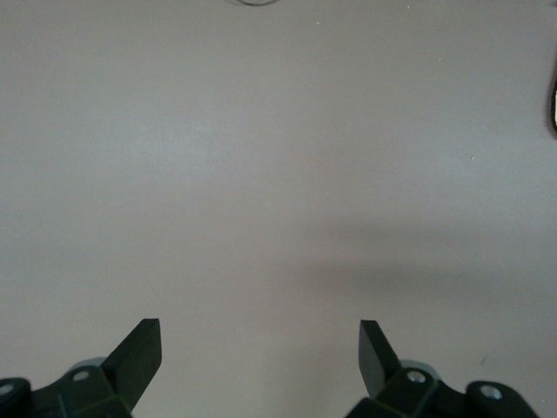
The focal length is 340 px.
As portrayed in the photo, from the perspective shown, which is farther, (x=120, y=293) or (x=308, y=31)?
(x=120, y=293)

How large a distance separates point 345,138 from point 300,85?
0.121 meters

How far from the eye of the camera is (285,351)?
627 mm

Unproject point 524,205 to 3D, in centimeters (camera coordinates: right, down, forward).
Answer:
(43.7, -1.4, 60.0)

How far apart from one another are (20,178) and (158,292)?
1.060 feet

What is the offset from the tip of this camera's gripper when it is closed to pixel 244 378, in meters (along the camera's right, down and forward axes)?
(-0.058, 0.250, 0.468)

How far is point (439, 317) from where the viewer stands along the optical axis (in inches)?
24.40

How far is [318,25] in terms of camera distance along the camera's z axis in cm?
57.7

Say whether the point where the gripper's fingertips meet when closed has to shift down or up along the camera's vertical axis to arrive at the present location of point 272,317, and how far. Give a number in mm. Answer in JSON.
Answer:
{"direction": "down", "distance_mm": 131}

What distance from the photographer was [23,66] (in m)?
0.588

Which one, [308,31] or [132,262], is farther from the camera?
[132,262]

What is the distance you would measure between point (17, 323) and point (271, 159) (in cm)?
56.5

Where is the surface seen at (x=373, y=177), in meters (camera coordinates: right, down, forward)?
(0.164, -0.063, 0.598)

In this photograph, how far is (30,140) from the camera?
599 millimetres

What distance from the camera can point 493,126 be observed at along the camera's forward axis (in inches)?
23.19

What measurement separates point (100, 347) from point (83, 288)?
117 mm

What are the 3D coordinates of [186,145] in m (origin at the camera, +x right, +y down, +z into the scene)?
(-0.167, -0.118, 0.597)

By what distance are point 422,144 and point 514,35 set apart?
0.241 meters

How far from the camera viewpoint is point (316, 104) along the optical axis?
1.931 ft

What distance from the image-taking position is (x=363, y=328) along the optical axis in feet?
0.479

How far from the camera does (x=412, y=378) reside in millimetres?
104

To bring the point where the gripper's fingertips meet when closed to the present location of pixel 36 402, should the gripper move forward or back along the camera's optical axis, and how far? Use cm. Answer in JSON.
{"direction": "back", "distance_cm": 6.4}

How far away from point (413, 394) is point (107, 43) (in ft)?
2.257

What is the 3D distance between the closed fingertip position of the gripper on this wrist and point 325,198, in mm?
455
